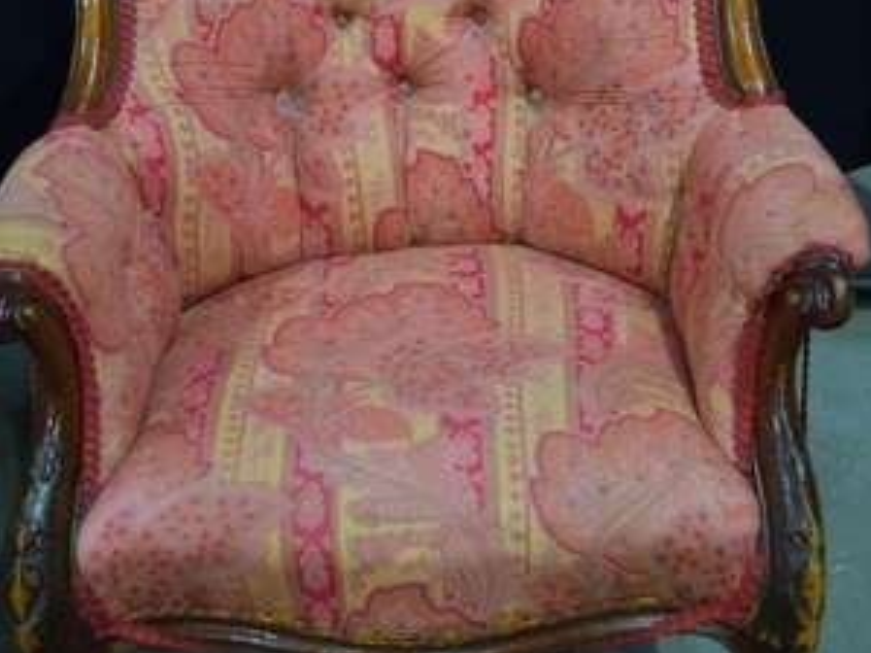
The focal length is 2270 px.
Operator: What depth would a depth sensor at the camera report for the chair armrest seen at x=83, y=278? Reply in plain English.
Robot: Approximately 1.8 metres.
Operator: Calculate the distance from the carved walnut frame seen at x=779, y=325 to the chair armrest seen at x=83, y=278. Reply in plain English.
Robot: Estimated: 0.5 metres.
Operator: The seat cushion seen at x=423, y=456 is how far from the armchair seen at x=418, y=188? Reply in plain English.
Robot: About 0.4 metres, straight-line.
